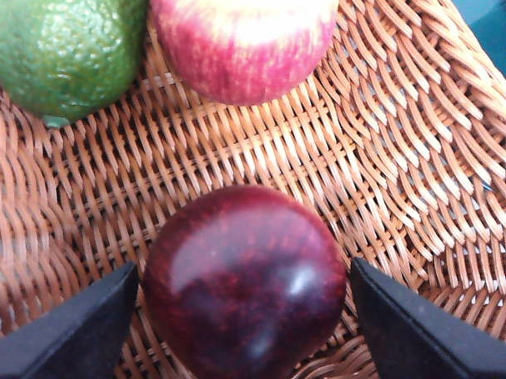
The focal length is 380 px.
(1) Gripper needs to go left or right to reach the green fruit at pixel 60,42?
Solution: Left.
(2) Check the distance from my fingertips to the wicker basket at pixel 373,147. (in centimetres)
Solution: 8.6 centimetres.
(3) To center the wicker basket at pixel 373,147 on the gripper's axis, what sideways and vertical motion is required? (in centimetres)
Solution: Right: 5.6 centimetres / up: 2.5 centimetres.
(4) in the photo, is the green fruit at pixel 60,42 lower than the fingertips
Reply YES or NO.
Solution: NO.
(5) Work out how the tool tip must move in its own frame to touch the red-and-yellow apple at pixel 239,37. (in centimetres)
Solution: Left: 0.3 centimetres / up: 7.1 centimetres / forward: 2.0 centimetres.
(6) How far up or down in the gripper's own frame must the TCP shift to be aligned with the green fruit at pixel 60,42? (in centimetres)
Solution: Up: 6.9 centimetres.
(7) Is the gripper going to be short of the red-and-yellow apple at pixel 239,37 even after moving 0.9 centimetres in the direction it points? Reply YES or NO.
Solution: YES.
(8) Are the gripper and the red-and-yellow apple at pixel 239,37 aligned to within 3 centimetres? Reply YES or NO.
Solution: NO.
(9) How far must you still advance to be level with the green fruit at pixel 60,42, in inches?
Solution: 1.1 inches.
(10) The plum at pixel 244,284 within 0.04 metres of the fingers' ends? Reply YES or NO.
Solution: YES.
